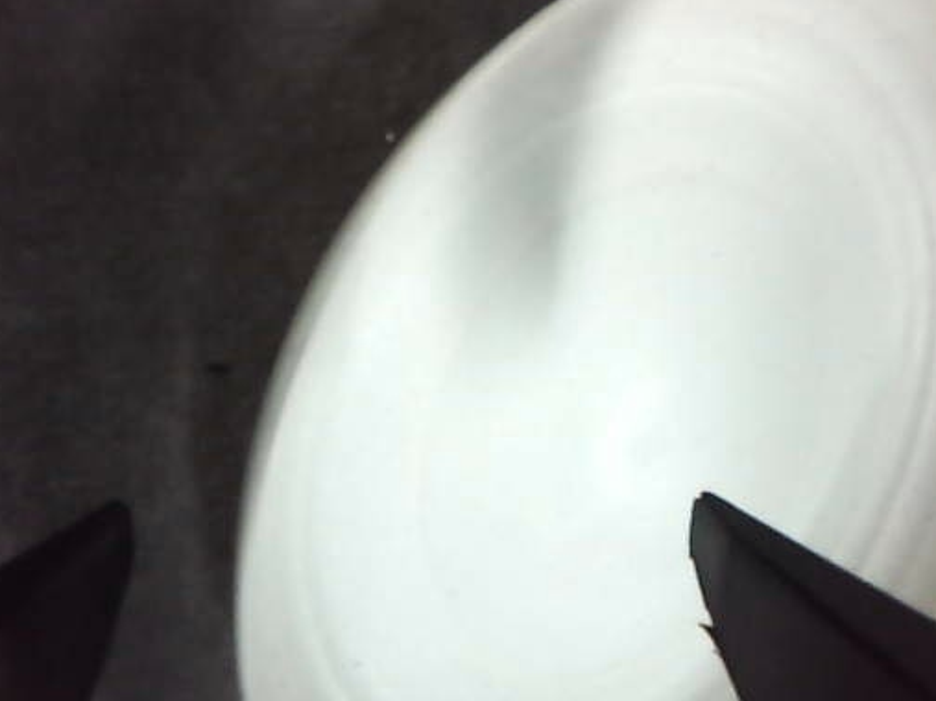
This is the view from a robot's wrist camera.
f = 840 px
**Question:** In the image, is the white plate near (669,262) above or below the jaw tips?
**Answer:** Above.

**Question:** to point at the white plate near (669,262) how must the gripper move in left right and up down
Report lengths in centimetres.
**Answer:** 5.2cm to the right, 2.1cm up.

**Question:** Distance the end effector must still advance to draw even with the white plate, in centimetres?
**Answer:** 6.3cm.

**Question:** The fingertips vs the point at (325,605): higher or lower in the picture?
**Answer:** Higher.

